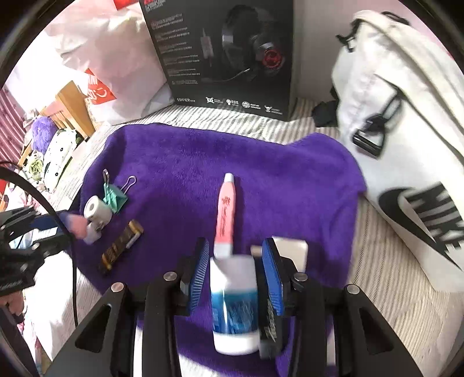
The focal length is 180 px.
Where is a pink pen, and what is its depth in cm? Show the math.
Location: (225, 214)
Endpoints: (217, 215), (234, 216)
Apparent span = sqrt((234 - 217)^2 + (216 - 215)^2) = 17 px
True span ≈ 1.6 cm
Depth = focal length * true span / apparent span = 180 * 1.6 / 17 = 16.9 cm
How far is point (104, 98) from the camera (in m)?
0.21
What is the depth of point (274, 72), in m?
0.18
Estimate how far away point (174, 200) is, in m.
0.19
